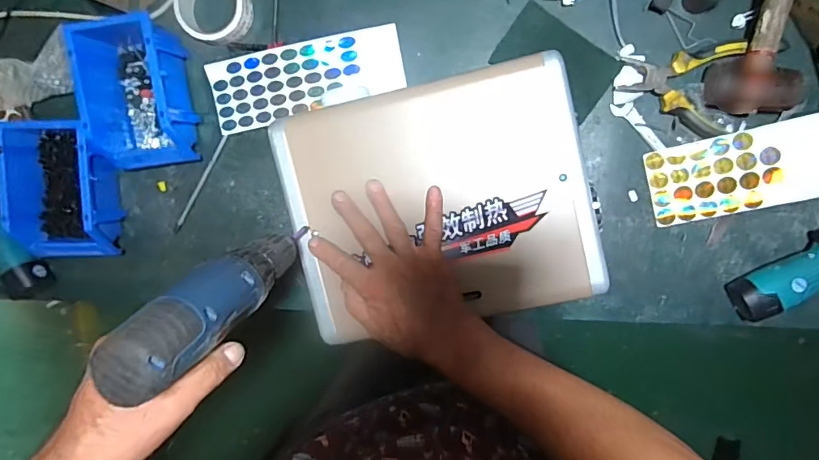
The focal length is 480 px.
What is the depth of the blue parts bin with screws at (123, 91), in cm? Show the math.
Opposite edges: (121, 15), (150, 168)
Actual size ≈ 20.7 cm
Size in the image = √((150 − 121)² + (168 − 15)²) = 156 px
Distance from the camera = focal length × actual size / size in the image = 480 × 20.7 / 156 = 63.7 cm
